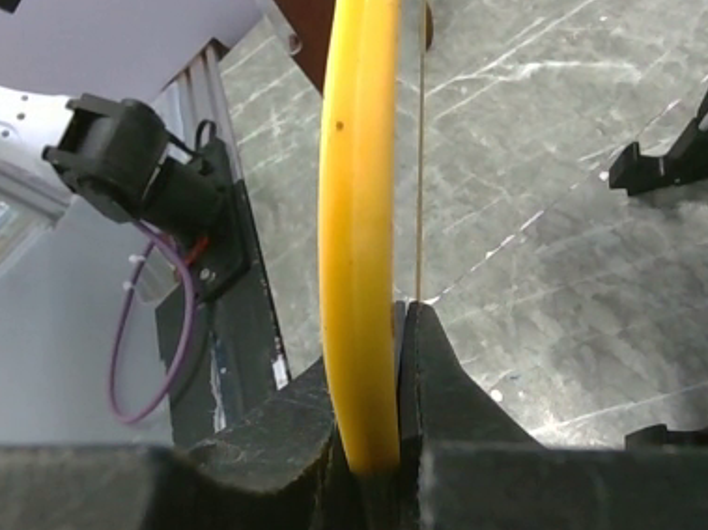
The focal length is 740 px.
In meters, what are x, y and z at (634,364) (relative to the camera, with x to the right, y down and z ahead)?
(0.140, 0.050, 0.357)

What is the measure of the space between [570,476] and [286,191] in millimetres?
619

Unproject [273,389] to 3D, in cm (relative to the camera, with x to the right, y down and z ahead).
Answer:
(-5.6, 8.8, 53.6)

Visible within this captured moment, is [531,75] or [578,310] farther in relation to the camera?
[531,75]

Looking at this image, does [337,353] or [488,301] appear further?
[488,301]

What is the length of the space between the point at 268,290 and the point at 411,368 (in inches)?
19.54

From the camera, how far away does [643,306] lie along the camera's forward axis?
367mm

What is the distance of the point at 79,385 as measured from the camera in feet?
2.40

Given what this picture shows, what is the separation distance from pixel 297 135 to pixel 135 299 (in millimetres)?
226

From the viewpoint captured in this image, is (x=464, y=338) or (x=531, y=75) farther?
(x=531, y=75)

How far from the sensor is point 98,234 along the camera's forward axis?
2.824 ft

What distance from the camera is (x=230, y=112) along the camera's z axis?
2.579 feet

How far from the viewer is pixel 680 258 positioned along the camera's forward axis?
0.36 metres

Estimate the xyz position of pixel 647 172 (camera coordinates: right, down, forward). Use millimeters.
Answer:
(158, -50, 380)

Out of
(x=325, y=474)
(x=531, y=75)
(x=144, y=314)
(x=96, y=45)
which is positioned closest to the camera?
(x=325, y=474)

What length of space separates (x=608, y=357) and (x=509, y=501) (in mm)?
361

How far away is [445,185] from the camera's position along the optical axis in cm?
50.9

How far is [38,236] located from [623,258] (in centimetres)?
81.7

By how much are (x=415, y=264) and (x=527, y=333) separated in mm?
104

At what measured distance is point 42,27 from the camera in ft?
2.76

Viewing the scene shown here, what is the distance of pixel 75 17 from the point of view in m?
0.84

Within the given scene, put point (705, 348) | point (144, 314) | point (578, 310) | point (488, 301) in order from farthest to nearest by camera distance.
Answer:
point (144, 314), point (488, 301), point (578, 310), point (705, 348)

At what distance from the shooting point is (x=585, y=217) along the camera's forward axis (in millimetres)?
415
